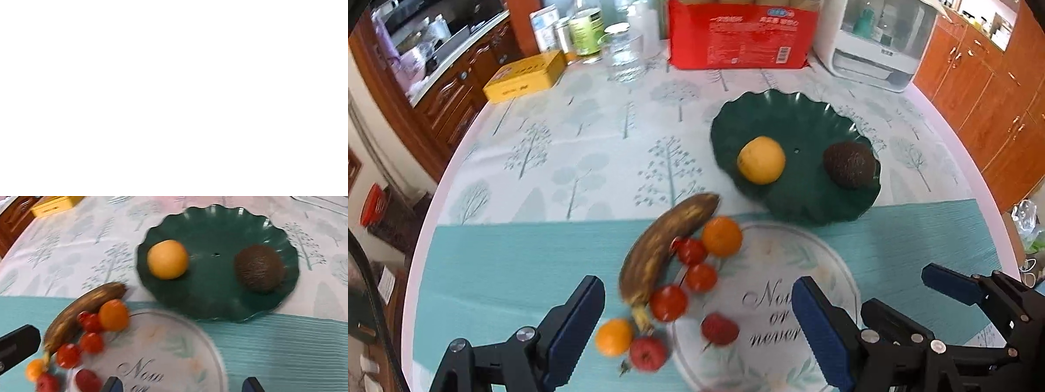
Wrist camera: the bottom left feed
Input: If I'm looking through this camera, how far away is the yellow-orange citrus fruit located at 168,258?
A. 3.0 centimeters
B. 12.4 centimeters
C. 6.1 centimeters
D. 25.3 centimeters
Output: D
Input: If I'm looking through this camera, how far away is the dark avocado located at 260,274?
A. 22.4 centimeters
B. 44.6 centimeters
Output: A
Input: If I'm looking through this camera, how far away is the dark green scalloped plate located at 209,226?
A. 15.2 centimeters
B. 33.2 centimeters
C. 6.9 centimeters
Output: B
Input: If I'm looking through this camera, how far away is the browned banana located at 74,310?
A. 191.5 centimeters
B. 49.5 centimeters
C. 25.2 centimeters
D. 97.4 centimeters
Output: C
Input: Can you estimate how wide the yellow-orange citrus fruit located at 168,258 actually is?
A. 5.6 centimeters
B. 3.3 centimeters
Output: A
